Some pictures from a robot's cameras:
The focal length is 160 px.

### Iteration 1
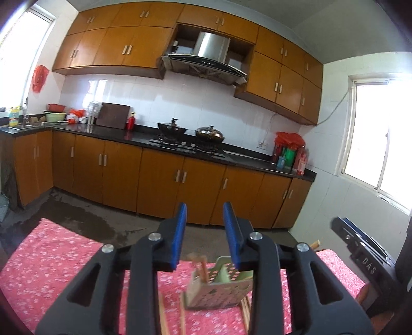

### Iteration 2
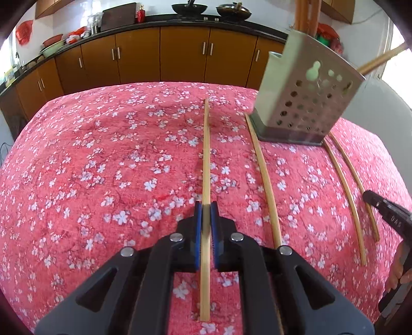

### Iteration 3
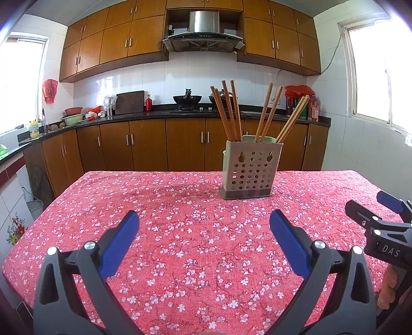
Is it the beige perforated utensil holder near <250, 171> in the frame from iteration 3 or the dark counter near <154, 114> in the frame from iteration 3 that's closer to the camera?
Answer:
The beige perforated utensil holder.
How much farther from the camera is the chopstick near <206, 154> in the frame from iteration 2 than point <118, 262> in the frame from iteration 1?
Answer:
0.3 feet.
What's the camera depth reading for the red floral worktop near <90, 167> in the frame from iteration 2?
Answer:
0.4 feet.
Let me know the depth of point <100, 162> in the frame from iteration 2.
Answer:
0.5 feet.
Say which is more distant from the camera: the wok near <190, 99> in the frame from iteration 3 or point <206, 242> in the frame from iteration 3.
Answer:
The wok near <190, 99> in the frame from iteration 3.
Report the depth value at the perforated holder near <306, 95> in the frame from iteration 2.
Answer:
0.4 feet.
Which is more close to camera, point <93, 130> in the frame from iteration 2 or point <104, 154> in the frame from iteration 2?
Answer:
Point <104, 154> in the frame from iteration 2.
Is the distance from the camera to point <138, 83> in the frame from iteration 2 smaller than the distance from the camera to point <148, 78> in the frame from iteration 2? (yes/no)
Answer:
Yes.
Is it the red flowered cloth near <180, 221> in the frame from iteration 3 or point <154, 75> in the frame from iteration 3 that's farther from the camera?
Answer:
Point <154, 75> in the frame from iteration 3.
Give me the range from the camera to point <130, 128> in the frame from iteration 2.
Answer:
0.6 feet.
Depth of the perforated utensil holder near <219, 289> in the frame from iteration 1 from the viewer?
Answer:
0.7 feet.
